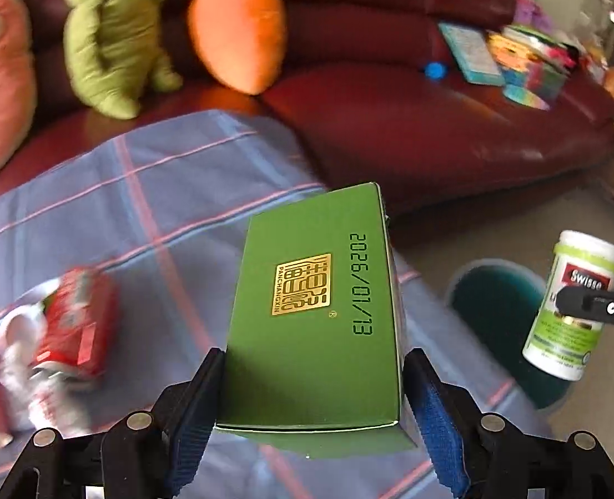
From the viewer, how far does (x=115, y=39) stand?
53.9cm

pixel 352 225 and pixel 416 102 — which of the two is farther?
pixel 416 102

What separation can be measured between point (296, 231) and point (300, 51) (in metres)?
0.943

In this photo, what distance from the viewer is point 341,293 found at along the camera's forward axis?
11.3 centimetres

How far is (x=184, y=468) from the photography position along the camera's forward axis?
6.8 cm

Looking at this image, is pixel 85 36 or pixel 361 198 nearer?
pixel 361 198

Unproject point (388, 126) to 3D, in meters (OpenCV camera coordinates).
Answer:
(0.171, -0.265, 0.683)

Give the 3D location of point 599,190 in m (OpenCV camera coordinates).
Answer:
(1.829, -0.410, 1.535)

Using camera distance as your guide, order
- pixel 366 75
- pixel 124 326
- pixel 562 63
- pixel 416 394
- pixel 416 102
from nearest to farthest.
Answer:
pixel 416 394 → pixel 124 326 → pixel 416 102 → pixel 366 75 → pixel 562 63

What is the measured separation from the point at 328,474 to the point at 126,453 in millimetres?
196

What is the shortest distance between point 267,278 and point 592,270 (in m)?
0.185

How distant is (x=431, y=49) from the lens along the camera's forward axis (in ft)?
3.549

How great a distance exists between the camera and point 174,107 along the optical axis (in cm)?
65.7

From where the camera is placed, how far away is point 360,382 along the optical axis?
92mm

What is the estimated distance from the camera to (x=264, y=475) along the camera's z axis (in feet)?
0.666

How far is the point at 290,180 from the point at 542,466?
1.294ft

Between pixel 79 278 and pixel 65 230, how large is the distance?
0.154 meters

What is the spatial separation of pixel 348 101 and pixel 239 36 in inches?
12.23

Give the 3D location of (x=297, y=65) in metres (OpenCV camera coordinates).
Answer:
(-0.029, -0.545, 0.905)

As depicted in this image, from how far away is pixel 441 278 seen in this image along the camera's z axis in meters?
0.972

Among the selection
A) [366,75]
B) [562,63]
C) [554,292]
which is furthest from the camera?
[562,63]

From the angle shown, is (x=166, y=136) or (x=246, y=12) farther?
(x=246, y=12)

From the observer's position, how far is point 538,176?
84.5 centimetres
